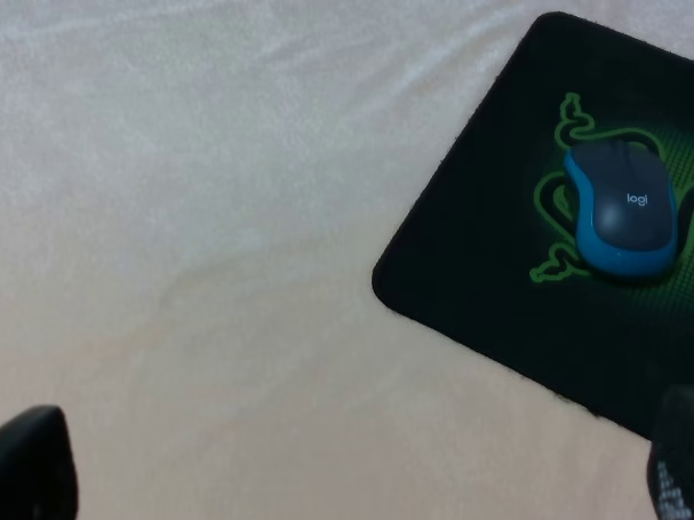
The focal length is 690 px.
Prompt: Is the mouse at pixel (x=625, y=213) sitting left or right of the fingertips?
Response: Hmm, right.

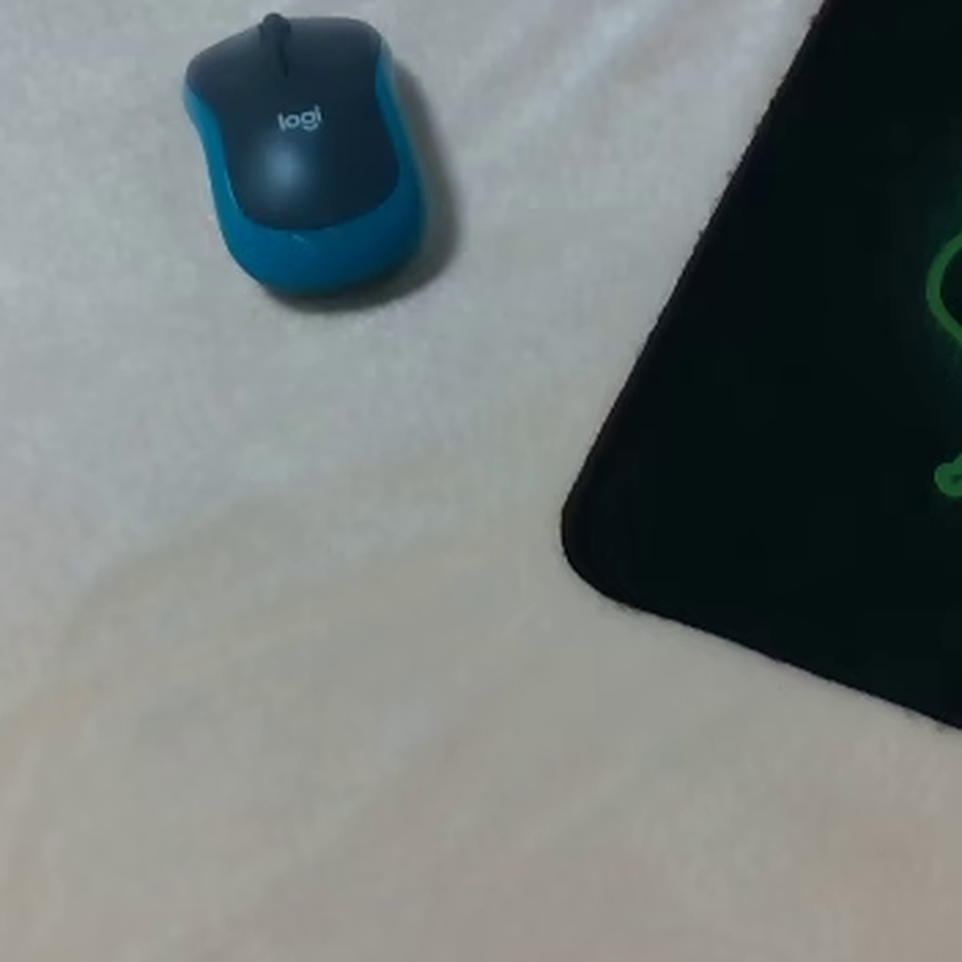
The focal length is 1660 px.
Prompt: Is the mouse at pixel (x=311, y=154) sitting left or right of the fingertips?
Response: Hmm, left.

